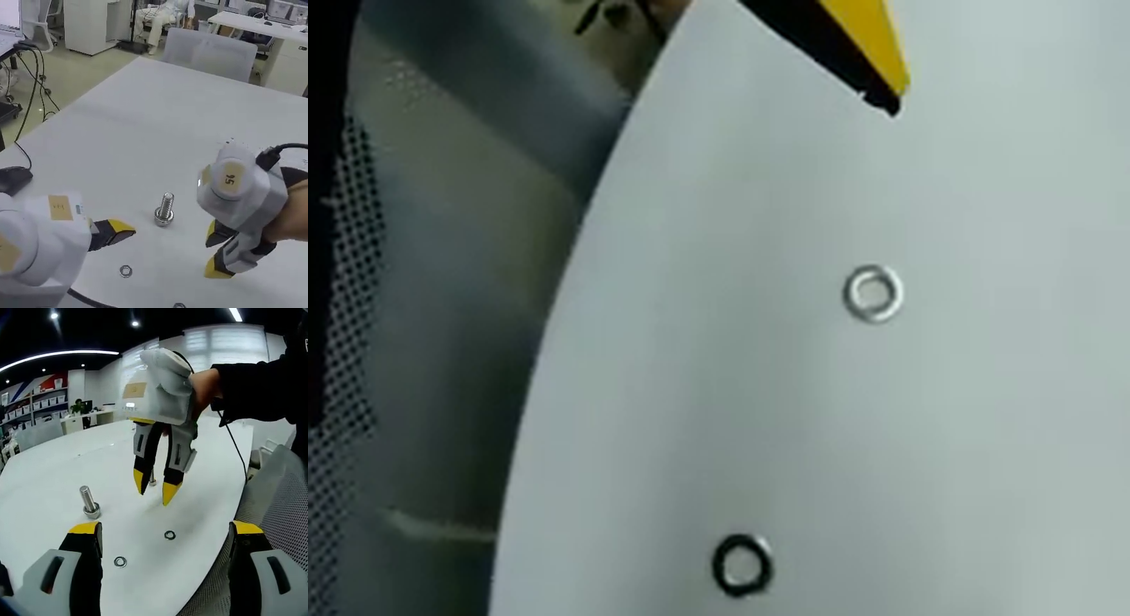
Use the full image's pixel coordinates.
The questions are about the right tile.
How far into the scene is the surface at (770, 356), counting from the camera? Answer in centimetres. 18.9 centimetres
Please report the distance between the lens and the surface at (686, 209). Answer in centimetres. 21.8 centimetres
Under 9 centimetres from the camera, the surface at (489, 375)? No
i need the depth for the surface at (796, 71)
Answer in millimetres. 235 millimetres
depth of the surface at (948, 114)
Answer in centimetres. 21.2 centimetres
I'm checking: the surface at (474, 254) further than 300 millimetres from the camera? No
